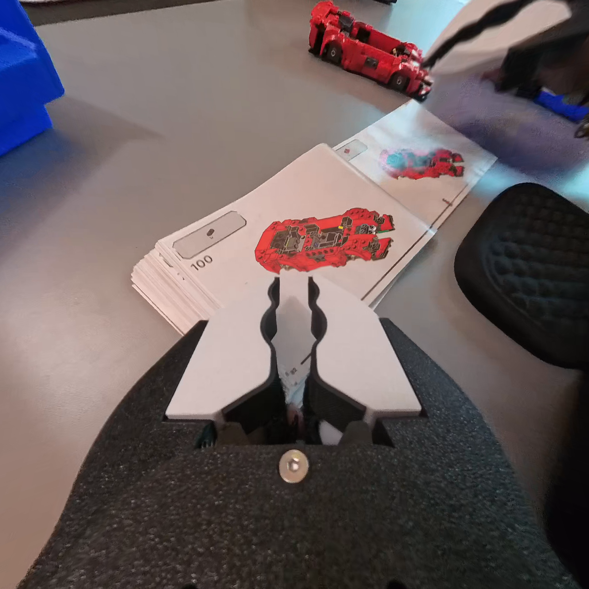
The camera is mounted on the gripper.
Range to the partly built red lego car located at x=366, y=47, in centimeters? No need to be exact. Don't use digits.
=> twenty-nine centimetres
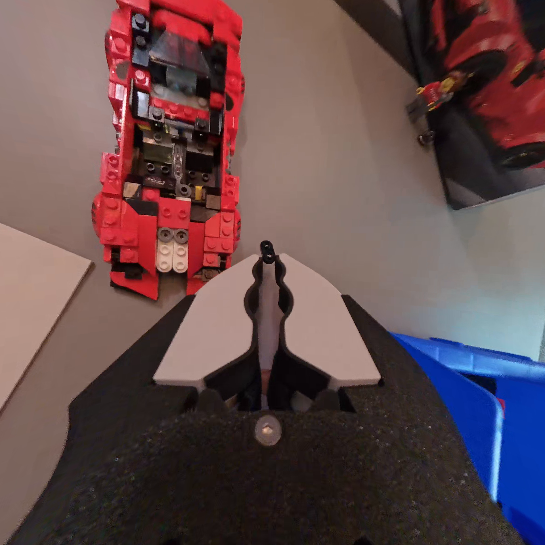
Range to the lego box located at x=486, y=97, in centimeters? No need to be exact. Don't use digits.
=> eighteen centimetres
